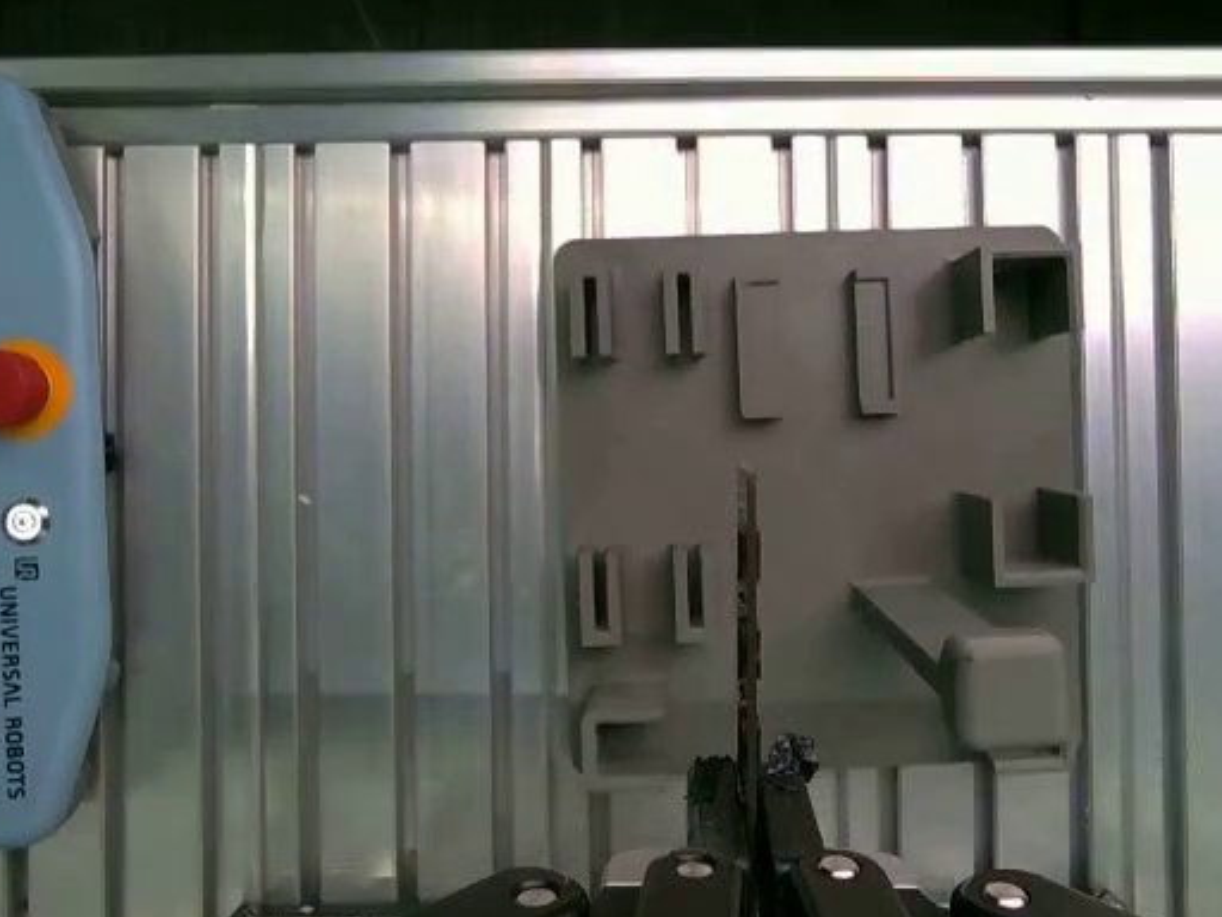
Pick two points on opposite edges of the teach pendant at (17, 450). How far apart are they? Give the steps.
Physical size ≈ 28.7 cm
Edge pixels: (17, 87), (17, 848)
Apparent size = 848 − 87 = 761 px
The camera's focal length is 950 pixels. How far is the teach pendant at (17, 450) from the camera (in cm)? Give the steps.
Distance = focal length × physical size ÷ apparent size = 950 × 28.7 ÷ 761 = 35.8 cm
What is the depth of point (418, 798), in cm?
38.2
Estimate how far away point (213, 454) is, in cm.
38.5
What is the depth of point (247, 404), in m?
0.384
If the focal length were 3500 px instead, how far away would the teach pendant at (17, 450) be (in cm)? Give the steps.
Distance = focal length × physical size ÷ apparent size = 3500 × 28.7 ÷ 761 = 132.0 cm
